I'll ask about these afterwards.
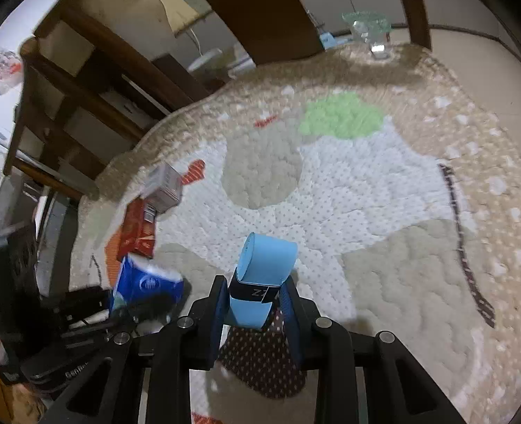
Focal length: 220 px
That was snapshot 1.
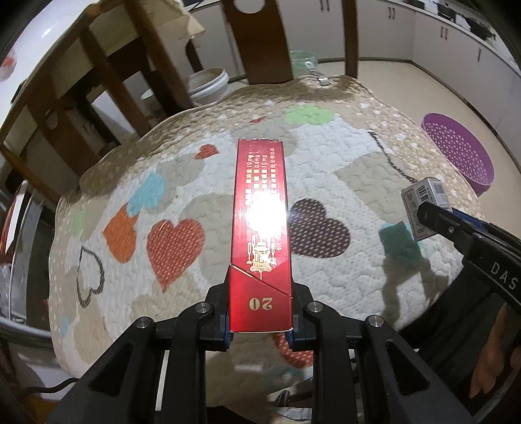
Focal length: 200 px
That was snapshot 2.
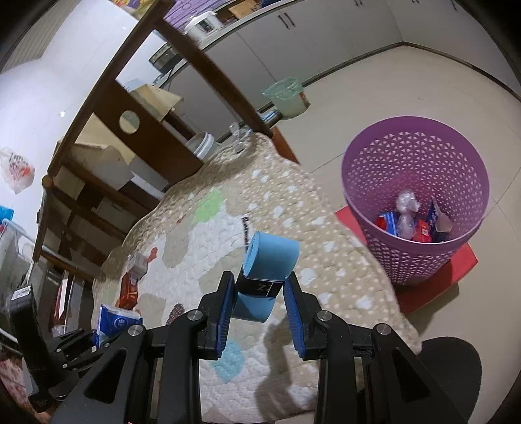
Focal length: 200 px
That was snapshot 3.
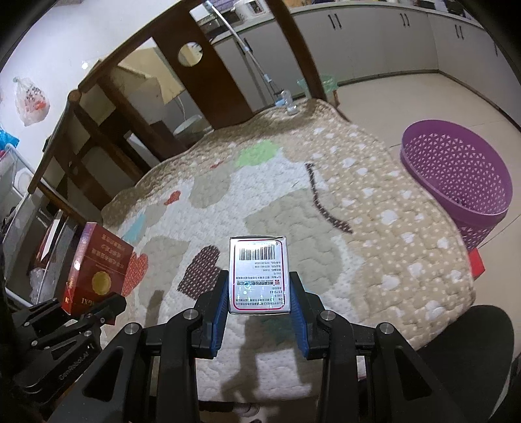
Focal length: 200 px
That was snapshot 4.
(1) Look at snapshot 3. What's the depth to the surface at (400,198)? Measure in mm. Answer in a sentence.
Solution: From the lens, the surface at (400,198) is about 317 mm away.
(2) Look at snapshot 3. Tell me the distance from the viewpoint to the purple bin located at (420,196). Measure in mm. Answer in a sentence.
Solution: The camera's distance to the purple bin located at (420,196) comes out to 303 mm.
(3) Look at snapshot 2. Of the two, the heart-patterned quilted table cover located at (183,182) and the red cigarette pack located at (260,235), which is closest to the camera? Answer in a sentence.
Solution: For the heart-patterned quilted table cover located at (183,182) versus the red cigarette pack located at (260,235), closer to the camera is the red cigarette pack.
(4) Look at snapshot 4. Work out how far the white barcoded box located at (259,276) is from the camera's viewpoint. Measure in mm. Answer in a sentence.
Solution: The camera's distance to the white barcoded box located at (259,276) comes out to 110 mm.
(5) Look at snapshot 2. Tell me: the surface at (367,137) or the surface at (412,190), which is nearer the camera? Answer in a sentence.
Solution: Measured from the camera, the closer of the surface at (367,137) and the surface at (412,190) is the surface at (412,190).
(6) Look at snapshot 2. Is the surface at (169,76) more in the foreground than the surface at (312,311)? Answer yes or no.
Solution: no
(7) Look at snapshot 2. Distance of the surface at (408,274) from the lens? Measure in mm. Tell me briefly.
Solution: The surface at (408,274) sits 164 mm from the camera.
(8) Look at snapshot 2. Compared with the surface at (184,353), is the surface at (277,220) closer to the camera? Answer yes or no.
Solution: no
